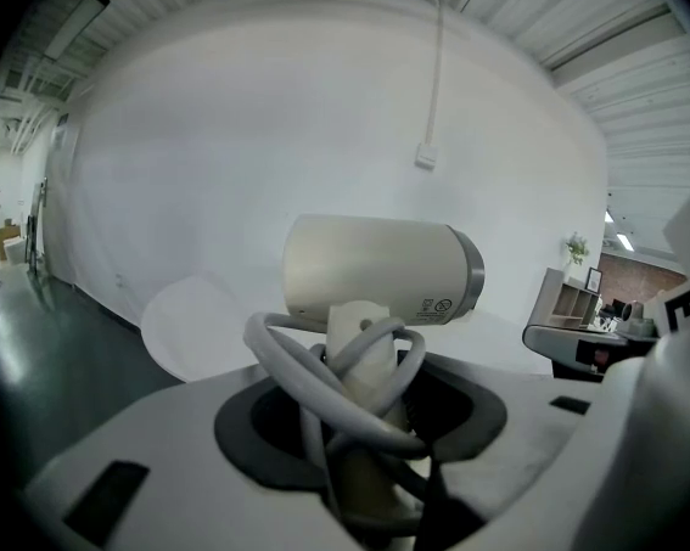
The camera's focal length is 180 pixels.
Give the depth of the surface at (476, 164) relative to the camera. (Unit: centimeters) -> 64.9 centimeters
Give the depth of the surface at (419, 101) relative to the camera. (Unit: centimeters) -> 57.8 centimeters
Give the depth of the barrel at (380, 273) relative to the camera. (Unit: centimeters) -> 9.0 centimeters
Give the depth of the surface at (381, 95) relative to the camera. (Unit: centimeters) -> 57.8 centimeters
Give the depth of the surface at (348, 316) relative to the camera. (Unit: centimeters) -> 8.7 centimeters
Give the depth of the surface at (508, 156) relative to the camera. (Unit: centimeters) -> 62.4 centimeters
